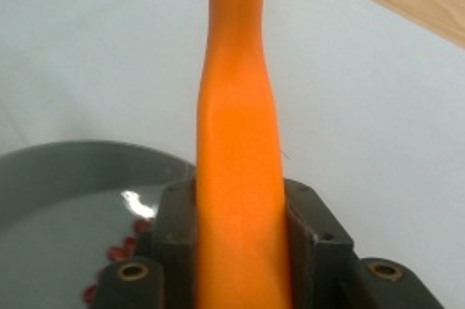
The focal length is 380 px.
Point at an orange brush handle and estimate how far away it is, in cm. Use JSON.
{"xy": [244, 304], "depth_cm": 8.2}
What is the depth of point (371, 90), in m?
0.269
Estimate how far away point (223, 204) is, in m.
0.091
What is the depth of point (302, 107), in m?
0.262
